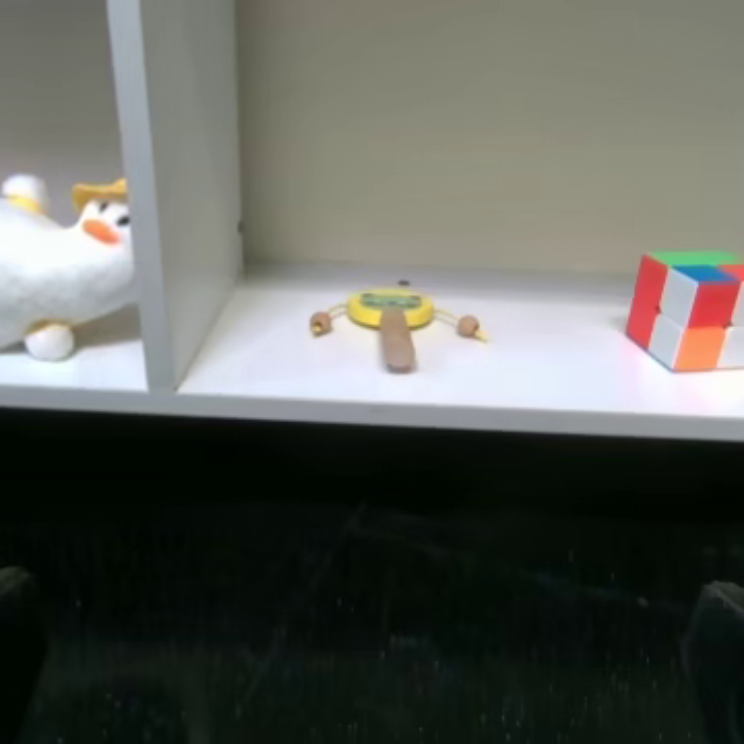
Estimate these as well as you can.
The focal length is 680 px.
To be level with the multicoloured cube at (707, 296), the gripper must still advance 24.4cm.
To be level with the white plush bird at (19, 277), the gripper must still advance 22.1cm.
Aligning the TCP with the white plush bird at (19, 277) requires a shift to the left.
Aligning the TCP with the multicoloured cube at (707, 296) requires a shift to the right.
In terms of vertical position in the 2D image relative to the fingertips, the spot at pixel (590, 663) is further down.
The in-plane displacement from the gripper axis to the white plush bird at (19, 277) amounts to 16.5cm left and 3.3cm down.
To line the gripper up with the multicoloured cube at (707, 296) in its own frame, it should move 16.5cm right and 4.9cm down.
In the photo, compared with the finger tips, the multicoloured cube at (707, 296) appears higher.
